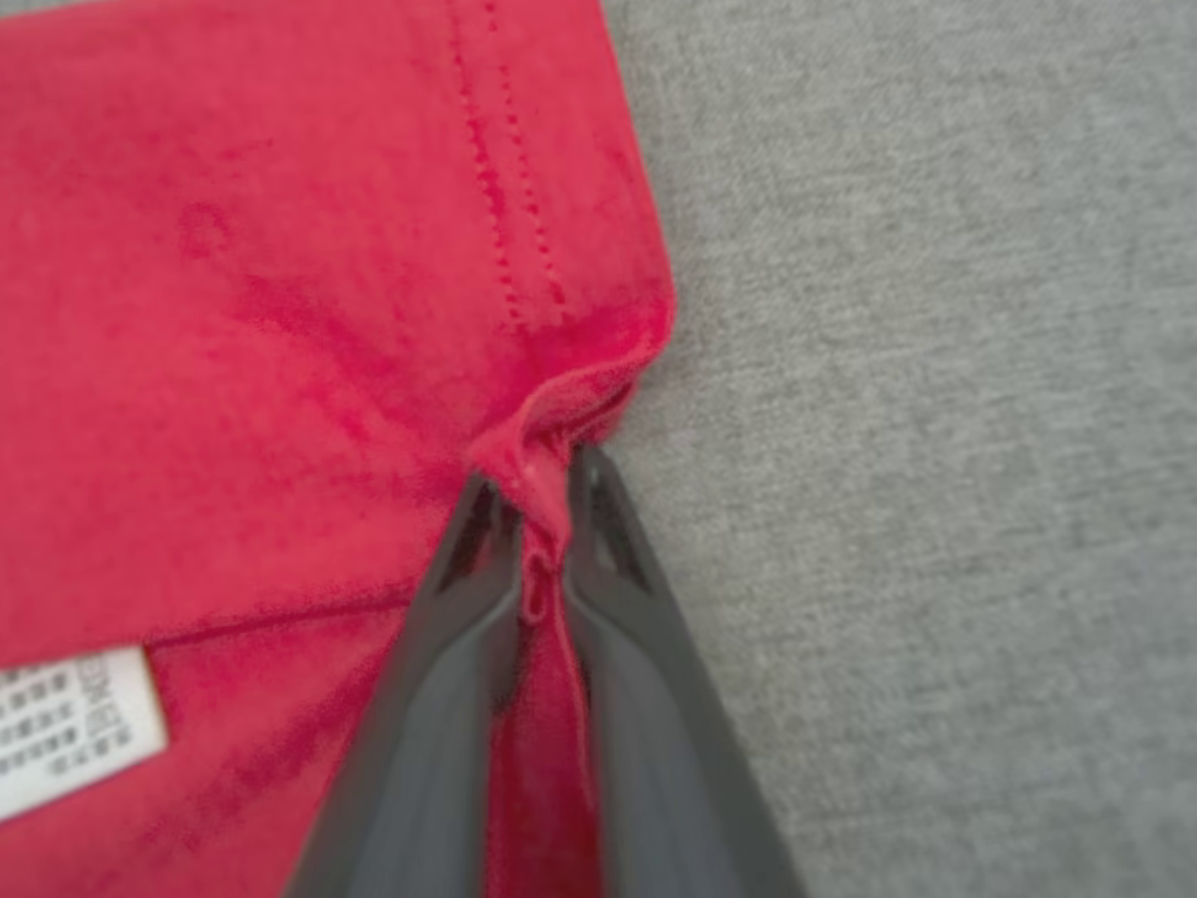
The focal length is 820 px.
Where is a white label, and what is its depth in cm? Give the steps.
Pixel: (24, 739)
Endpoints: (17, 668), (43, 804)
Size in the image = sqrt((43 - 17)**2 + (804 - 668)**2) = 138 px
Physical size ~ 1.5 cm
Distance from the camera = focal length * physical size / size in the image = 820 * 1.5 / 138 = 8.9 cm
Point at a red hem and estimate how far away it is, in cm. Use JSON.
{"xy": [537, 491], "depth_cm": 8.7}
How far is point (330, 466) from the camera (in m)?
0.095
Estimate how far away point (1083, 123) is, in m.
0.102
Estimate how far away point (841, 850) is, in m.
0.078
